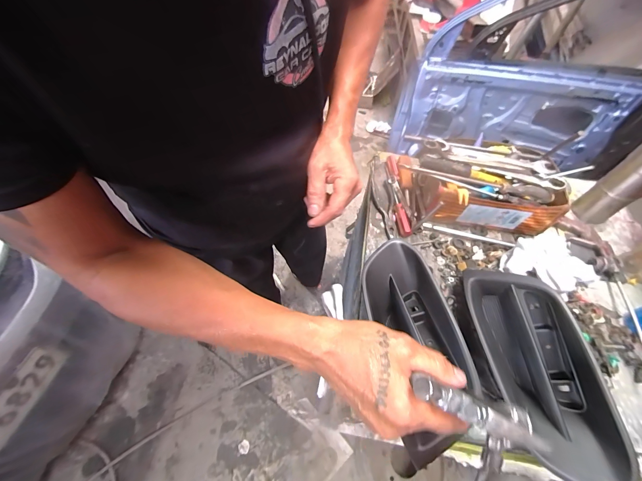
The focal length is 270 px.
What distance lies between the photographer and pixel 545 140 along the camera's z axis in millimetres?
1242

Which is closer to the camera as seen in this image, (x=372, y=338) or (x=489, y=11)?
(x=372, y=338)

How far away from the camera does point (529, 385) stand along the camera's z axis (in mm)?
425

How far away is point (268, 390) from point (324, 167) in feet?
3.316

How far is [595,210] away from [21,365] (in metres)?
1.367

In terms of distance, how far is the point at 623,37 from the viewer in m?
1.355

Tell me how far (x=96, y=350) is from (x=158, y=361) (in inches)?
11.55

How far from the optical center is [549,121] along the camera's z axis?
4.006 feet

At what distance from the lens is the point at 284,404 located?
1050 mm

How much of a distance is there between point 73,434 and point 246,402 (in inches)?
20.83

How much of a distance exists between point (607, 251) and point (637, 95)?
108.1cm

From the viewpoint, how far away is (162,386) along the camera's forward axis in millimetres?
1048

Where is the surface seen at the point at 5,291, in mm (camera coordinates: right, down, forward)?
(-719, 115, 622)

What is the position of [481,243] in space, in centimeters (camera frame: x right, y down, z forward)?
(33.5, 0.7, 57.0)

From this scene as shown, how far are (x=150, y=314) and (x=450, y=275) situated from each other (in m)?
0.498

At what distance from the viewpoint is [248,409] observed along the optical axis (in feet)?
3.409

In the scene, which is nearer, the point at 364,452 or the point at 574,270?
the point at 574,270

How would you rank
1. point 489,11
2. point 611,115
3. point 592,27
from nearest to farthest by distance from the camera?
point 611,115 < point 592,27 < point 489,11

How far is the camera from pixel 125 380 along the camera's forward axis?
1053mm

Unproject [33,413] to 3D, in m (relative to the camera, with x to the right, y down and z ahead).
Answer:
(-0.773, 0.465, 0.731)

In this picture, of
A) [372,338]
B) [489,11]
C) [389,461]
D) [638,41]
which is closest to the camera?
[372,338]

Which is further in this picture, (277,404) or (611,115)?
(611,115)

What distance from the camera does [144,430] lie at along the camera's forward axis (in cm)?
97.9
